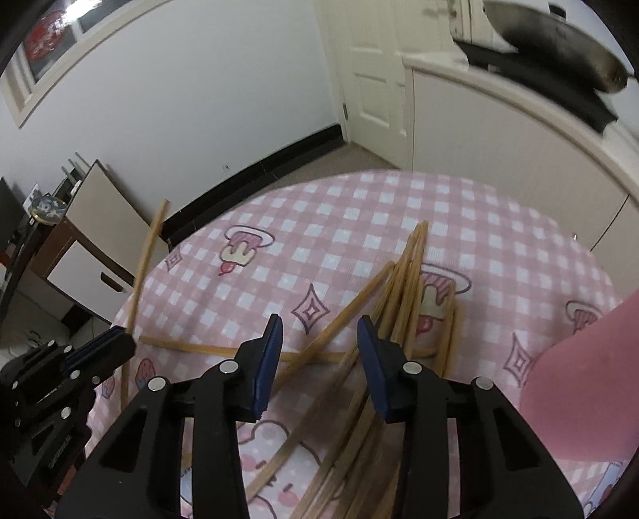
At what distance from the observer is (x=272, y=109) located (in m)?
1.211

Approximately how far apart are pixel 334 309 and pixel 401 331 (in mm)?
45

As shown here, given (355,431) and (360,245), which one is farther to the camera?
(360,245)

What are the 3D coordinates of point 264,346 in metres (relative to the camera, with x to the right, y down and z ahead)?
(-0.021, 0.033, 0.091)

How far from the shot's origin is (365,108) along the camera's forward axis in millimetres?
1170

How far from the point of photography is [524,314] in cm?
11.9

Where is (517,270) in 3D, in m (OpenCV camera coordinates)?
(0.145, 0.007, 0.136)

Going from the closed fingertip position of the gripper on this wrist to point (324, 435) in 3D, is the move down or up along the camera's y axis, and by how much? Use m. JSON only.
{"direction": "down", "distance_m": 0.061}

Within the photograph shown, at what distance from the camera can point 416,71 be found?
0.954ft

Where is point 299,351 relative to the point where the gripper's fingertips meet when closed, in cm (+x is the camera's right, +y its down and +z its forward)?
(-1.3, 2.0, 1.6)

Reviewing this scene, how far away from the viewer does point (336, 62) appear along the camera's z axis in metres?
1.062

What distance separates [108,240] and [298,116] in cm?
122.2

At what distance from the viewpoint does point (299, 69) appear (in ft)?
3.575

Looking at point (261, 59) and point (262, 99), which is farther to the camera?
point (262, 99)

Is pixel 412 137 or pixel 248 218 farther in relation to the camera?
pixel 412 137

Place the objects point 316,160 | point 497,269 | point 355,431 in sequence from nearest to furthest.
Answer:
point 355,431, point 497,269, point 316,160

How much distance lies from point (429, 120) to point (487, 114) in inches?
4.70

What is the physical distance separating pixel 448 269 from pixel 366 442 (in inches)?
4.75

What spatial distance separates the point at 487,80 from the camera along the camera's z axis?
7.91 inches

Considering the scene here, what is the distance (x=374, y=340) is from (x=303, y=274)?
9.0cm

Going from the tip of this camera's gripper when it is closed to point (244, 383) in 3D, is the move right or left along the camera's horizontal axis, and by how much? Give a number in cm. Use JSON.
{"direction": "left", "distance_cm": 2.5}

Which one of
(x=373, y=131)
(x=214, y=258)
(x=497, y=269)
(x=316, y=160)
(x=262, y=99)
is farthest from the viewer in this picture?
(x=316, y=160)

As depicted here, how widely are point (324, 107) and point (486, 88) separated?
4.471 feet

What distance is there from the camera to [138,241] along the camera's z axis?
97.4 centimetres

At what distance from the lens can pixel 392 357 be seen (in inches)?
3.33

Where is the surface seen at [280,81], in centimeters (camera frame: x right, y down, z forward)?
(-21.1, -99.3, 109.9)

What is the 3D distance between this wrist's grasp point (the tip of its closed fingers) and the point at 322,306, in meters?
0.031
